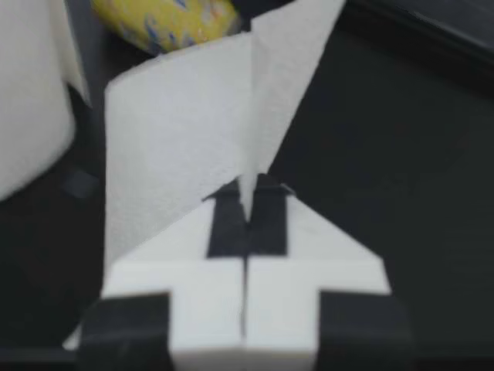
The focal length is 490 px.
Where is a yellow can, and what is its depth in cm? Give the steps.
Position in the image: (158, 26)
Opposite edges: (109, 27), (238, 27)
Apparent size = 238 - 109 = 129 px
Physical size ≈ 11.3 cm
Distance from the camera = focal length · physical size / apparent size = 490 · 11.3 / 129 = 42.9 cm
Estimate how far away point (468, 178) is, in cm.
42.0
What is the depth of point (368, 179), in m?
0.402
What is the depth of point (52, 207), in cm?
34.6
